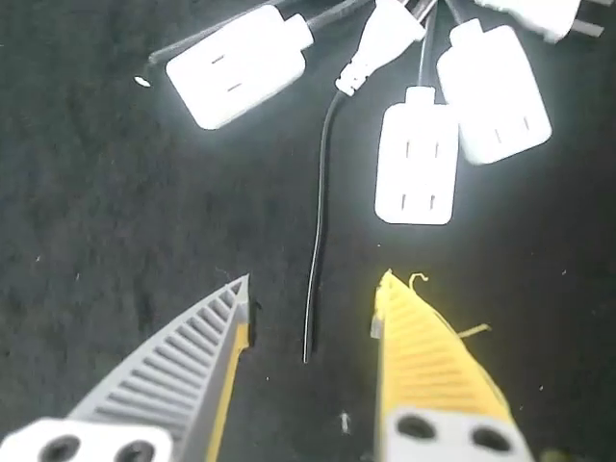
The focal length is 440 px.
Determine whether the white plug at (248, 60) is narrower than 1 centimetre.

nope

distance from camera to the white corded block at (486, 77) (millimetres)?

about 172 millimetres

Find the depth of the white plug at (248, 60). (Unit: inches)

about 6.9 inches

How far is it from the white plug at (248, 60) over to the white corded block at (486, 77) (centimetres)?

about 9.4 centimetres

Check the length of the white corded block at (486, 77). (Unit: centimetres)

about 5.5 centimetres

